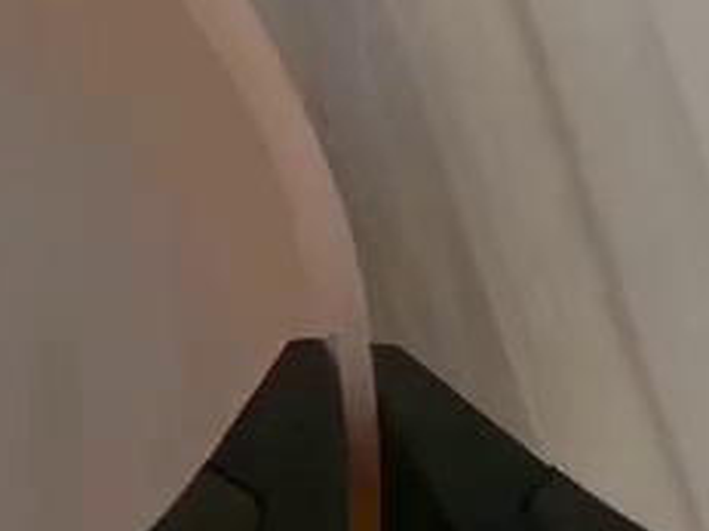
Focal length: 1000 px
Operator: Which is the far one, the spot at 379,244 or the spot at 326,511?
A. the spot at 326,511
B. the spot at 379,244
Robot: B
Operator: Which is the far one, the spot at 566,7 or the spot at 385,360?
A. the spot at 385,360
B. the spot at 566,7
Robot: B
Operator: Which is the far one, the spot at 10,286 or the spot at 661,363?
A. the spot at 661,363
B. the spot at 10,286
Robot: A
